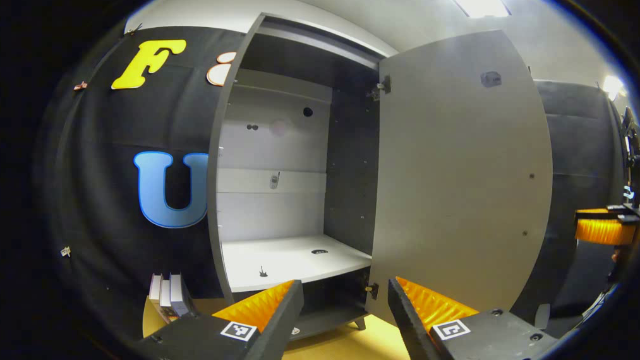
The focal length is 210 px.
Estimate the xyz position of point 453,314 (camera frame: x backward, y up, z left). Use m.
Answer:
(-0.068, -0.084, -0.070)

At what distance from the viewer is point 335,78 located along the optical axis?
1.923 feet

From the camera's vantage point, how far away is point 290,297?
0.118 metres

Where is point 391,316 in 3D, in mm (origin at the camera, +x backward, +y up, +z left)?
(-376, -391, -168)

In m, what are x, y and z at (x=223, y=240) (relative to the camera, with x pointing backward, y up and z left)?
(-0.551, -0.209, 0.305)

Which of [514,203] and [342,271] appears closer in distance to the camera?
[514,203]

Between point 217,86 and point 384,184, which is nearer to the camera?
point 384,184

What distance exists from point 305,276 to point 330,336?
36.3 centimetres

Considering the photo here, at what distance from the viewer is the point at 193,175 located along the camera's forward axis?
2.072 feet

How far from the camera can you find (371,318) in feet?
1.811

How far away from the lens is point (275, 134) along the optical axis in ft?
2.037

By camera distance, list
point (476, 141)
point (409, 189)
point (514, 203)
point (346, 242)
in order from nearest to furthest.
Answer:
point (514, 203), point (476, 141), point (409, 189), point (346, 242)

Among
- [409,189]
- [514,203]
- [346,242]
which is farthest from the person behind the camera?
[346,242]

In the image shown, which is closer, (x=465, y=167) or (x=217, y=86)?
(x=465, y=167)

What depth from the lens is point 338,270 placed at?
402mm

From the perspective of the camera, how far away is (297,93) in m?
0.647

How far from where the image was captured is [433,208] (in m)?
0.333

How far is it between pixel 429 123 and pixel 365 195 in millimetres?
260

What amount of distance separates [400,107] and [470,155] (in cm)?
20.7

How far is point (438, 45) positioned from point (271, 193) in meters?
0.645

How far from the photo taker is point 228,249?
0.488 metres

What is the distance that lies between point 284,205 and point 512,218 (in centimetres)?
59.6

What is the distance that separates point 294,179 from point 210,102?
49.7 cm
